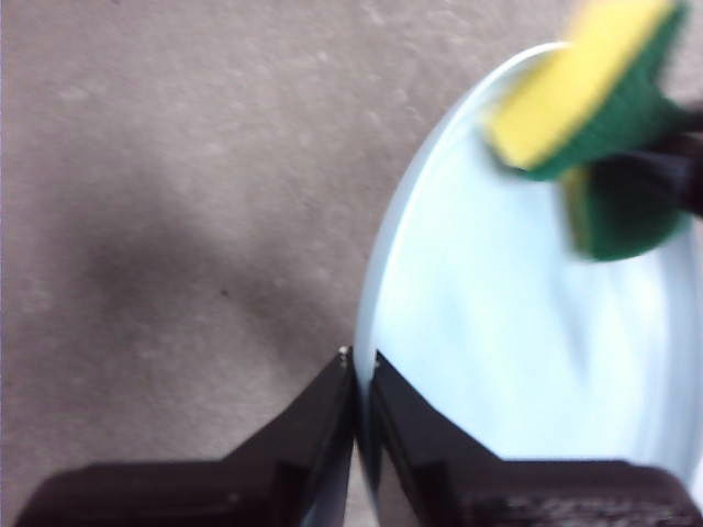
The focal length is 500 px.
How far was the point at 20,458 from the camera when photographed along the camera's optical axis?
24.8cm

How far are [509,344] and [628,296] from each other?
7.3 cm

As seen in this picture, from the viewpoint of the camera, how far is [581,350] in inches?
7.60

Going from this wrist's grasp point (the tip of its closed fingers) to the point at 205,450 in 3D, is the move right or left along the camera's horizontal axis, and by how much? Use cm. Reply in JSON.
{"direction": "left", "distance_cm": 8.4}

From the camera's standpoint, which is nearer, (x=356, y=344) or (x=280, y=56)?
(x=356, y=344)

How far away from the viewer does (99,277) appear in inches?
11.45

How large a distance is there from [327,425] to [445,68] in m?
0.43

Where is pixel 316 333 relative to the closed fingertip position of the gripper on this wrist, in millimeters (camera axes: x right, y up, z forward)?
(-28, -14, 191)

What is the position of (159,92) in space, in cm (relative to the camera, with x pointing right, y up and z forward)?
(-14.1, 12.1, 35.5)

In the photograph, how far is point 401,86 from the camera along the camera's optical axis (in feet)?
1.41

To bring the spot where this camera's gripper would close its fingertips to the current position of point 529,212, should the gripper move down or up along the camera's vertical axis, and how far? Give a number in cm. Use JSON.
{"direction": "up", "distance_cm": 4.8}

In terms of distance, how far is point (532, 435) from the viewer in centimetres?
17.5

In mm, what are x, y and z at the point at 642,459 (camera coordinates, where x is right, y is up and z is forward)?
(114, -79, 203)

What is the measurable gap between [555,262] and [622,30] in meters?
0.08

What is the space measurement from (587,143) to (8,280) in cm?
29.7

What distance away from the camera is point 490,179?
0.548ft

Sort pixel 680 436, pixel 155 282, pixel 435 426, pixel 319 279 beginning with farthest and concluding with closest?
pixel 319 279, pixel 155 282, pixel 680 436, pixel 435 426

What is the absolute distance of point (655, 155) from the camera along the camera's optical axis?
18.4cm

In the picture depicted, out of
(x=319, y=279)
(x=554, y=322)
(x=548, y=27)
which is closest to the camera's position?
(x=554, y=322)

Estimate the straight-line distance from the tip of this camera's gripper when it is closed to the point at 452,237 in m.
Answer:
0.06

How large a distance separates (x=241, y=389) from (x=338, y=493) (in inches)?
7.87

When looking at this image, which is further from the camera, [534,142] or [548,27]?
[548,27]

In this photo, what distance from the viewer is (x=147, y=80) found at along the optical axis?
1.167 ft

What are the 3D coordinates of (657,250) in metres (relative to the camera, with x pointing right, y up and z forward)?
(0.127, 0.006, 0.214)

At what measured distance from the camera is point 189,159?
1.113 ft

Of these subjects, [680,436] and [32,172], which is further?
[32,172]

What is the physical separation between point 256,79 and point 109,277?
0.619ft
